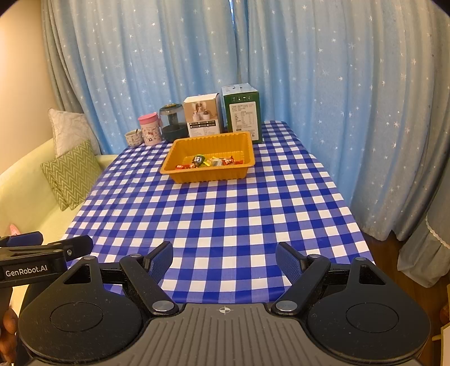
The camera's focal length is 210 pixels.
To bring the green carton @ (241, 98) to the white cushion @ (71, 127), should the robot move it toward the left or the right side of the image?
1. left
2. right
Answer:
1. left
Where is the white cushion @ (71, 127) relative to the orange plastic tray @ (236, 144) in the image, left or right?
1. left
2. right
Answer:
1. left
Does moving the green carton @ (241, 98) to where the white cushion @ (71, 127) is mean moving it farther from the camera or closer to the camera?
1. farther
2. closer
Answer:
1. farther
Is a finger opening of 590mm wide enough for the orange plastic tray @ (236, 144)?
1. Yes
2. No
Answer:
1. Yes
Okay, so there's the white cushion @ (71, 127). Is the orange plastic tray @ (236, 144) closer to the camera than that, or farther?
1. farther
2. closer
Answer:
2. closer
